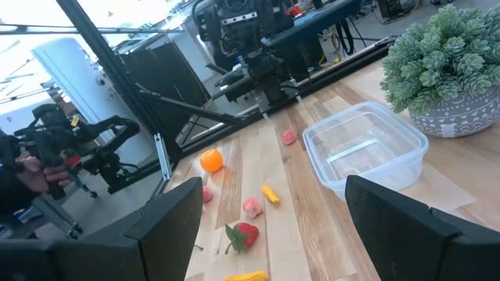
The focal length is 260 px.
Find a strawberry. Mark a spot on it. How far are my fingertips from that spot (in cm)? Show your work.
Where the fingertips would meet: at (275, 185), depth ~ 10.9 cm
Strawberry: at (242, 234), depth ~ 32.5 cm
Forward = object depth - fingertip depth = 32.5 - 10.9 = 21.6 cm
Right of the fingertips ~ -2.2 cm
Down from the fingertips ~ 10.0 cm
Distance = sqrt(forward**2 + right**2 + down**2) = sqrt(21.6**2 + (-2.2)**2 + 10.0**2) = 23.9 cm
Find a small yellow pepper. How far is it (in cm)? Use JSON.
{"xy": [269, 194], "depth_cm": 39.2}
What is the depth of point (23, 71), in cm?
352.7
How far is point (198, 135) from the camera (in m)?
0.873
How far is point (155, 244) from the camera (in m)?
0.065
